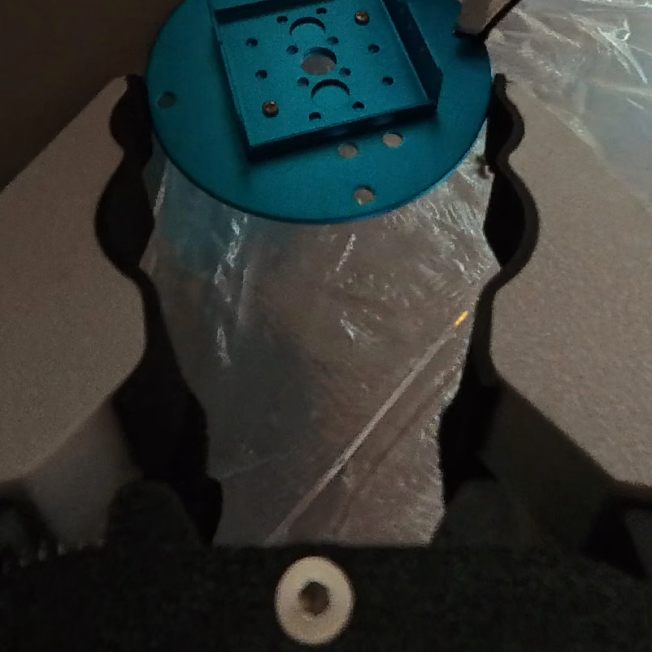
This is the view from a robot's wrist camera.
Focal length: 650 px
The point at [73, 467] vs the point at [247, 240], which is nearer the lens?
Answer: The point at [73, 467].
How far into the scene is the point at [516, 101], counting from the camera? Round it. Write numbers in words.
Answer: Five inches.
Now find how far the point at [80, 102] is from the point at [516, 101]. Round it. Write numbers in words.
Answer: Four inches.
how far apart the point at [73, 467] and the point at [342, 78]
Round it. Write numbers in words.
Answer: Four inches.
Out of the point at [297, 186] and the point at [465, 467], which one is the farther away?
Answer: The point at [465, 467].
Let me know the depth of the point at [342, 78]. Round it. Write numbers in words.
Answer: Five inches.
What's the range from the camera to the point at [80, 102]? Round it. Write numbers in words.
Answer: Five inches.
